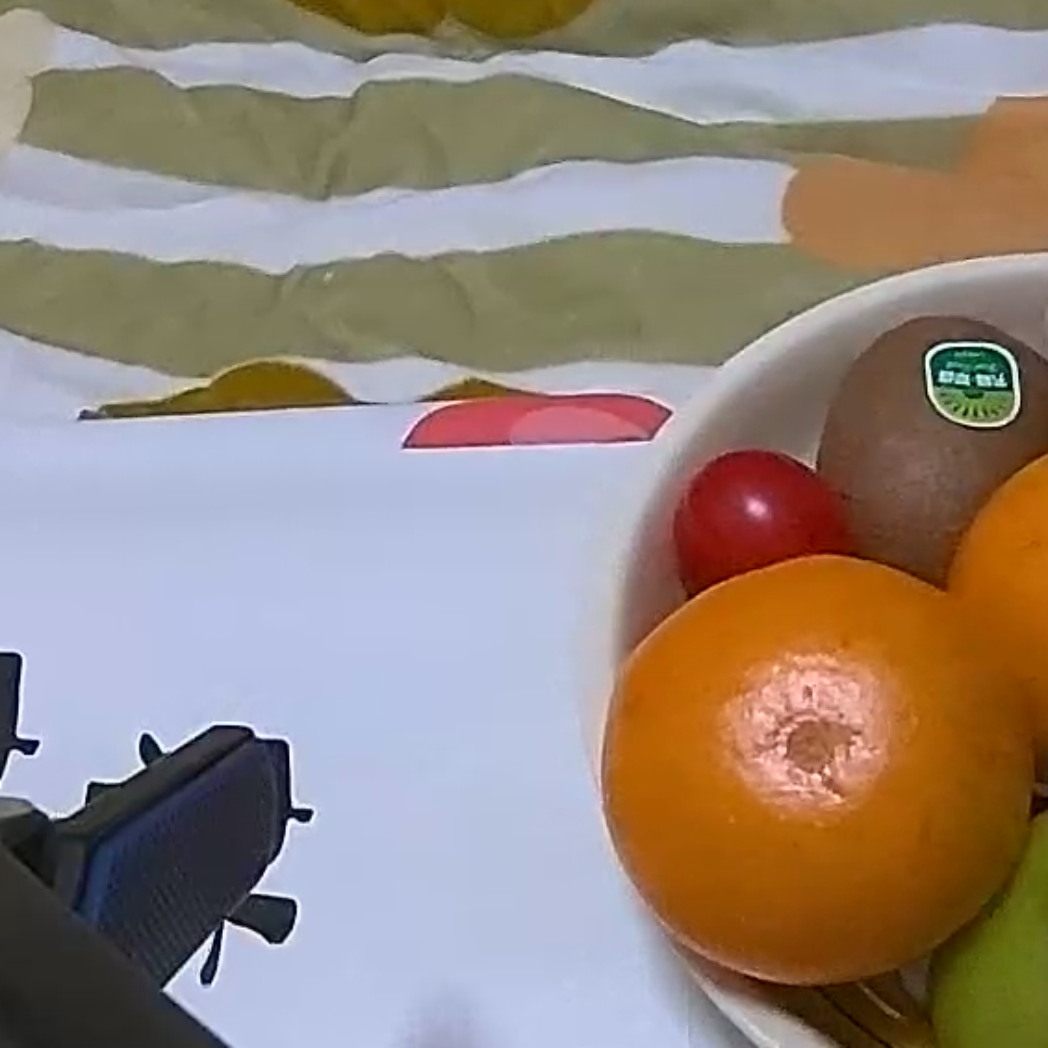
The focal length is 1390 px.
Using only one horizontal arrow key, which one, left or right, walks a crosshair from the big orange at pixel 813,752 onto the green apple at pixel 1039,971?
right
If both were the same real size, which would look bigger in the photo: the kiwi at pixel 946,401 or the green apple at pixel 1039,971?
the green apple
Does the kiwi at pixel 946,401 fail to be nearer the camera than the green apple at pixel 1039,971?
yes
If the image were rotated 180 degrees, which side of the big orange at pixel 813,752 would the green apple at pixel 1039,971 be on, right or left?
left
